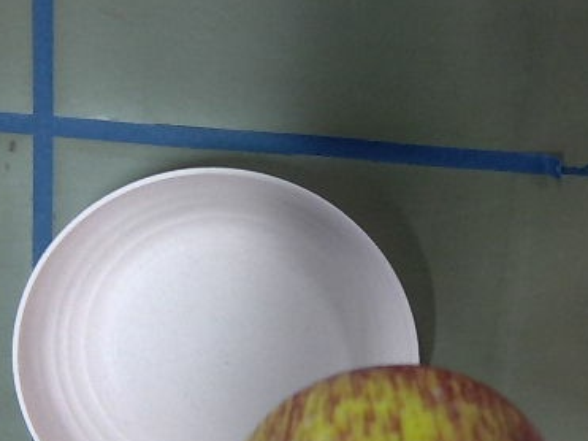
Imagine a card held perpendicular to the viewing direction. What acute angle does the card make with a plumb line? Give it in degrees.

79

